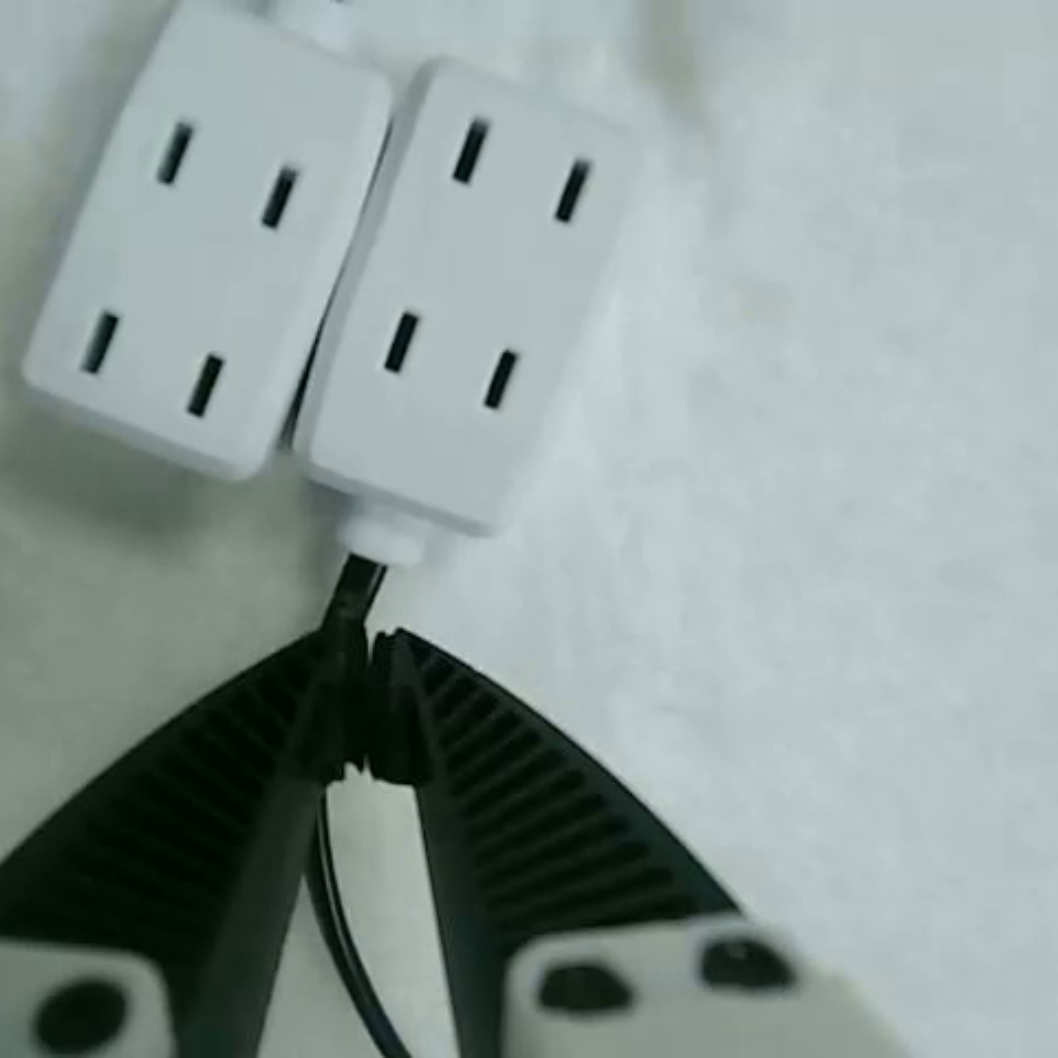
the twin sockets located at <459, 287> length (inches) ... 1.9
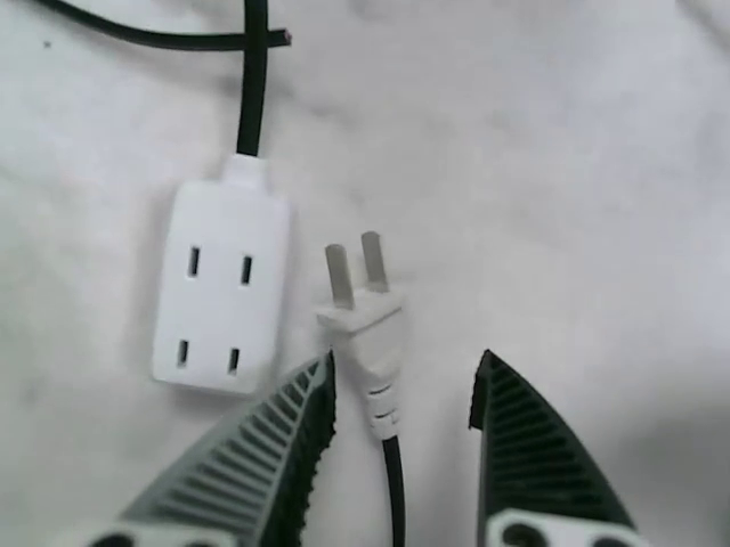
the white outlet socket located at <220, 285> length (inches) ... 2.5
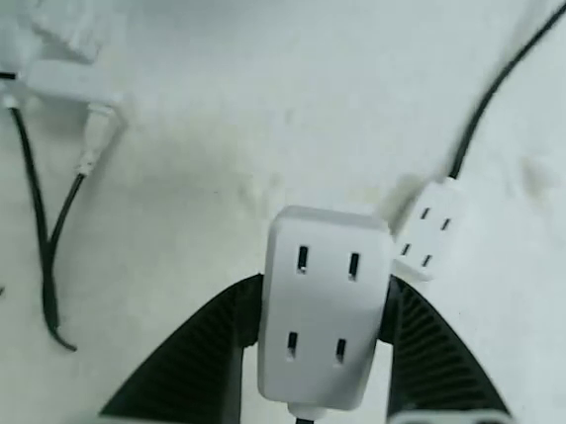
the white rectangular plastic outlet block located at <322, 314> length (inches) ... 2.2
